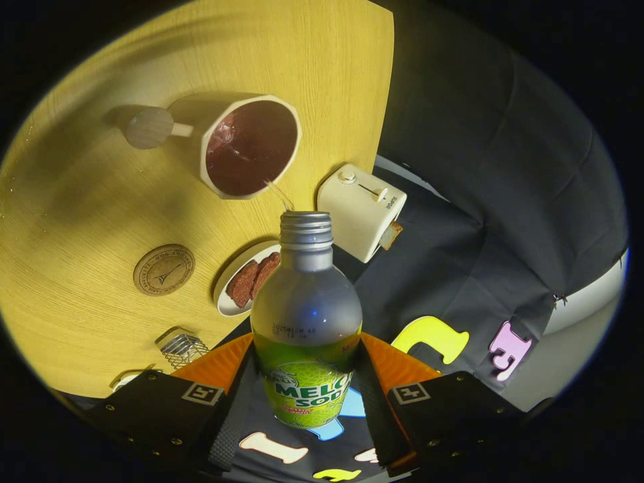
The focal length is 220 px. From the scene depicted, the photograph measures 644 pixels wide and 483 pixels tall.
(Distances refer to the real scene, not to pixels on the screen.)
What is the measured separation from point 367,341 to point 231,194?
0.140m

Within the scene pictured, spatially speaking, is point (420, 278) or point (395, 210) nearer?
point (395, 210)

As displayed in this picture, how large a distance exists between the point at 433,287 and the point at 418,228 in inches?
10.07

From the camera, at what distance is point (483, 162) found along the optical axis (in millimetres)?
551

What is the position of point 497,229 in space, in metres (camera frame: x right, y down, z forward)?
(0.738, -0.069, 0.705)

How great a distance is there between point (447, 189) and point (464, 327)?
23.95 inches

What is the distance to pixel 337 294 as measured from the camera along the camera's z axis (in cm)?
10.2

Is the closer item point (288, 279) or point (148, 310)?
point (288, 279)

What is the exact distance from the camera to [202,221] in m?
0.246

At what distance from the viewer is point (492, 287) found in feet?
2.251

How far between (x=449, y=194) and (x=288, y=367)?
0.912m

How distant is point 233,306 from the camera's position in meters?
0.410

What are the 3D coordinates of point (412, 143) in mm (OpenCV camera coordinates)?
(337, -418, 691)

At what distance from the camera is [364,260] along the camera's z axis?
49.6 centimetres

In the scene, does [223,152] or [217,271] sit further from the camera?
[217,271]

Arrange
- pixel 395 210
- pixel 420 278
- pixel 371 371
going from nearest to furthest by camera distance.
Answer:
pixel 371 371
pixel 395 210
pixel 420 278

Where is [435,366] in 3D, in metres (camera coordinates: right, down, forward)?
(0.408, 0.494, 0.577)

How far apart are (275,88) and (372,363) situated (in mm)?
300

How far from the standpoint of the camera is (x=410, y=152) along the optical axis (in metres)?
0.731

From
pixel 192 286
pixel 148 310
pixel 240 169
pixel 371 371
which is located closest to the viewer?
pixel 371 371

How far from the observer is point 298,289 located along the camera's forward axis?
0.098 m

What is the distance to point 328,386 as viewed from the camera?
9.9cm

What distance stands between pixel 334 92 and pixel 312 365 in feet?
1.212
